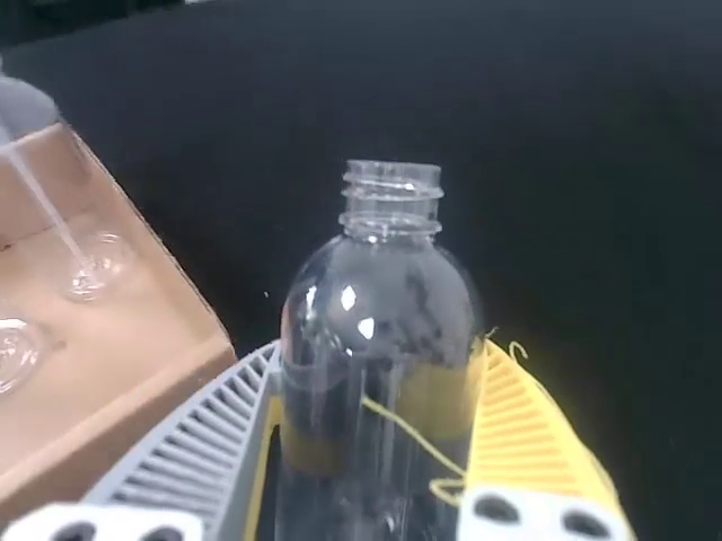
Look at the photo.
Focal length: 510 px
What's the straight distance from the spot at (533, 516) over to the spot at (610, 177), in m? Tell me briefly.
distance from the spot at (533, 516) to the spot at (610, 177) is roughly 0.287 metres

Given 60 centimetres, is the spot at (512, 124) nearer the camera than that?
Yes

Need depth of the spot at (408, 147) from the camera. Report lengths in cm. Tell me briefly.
From the lens, the spot at (408, 147) is about 33.1 centimetres away.

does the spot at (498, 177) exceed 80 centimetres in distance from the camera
No

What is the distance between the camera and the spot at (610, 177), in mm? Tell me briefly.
The distance from the camera to the spot at (610, 177) is 311 millimetres.

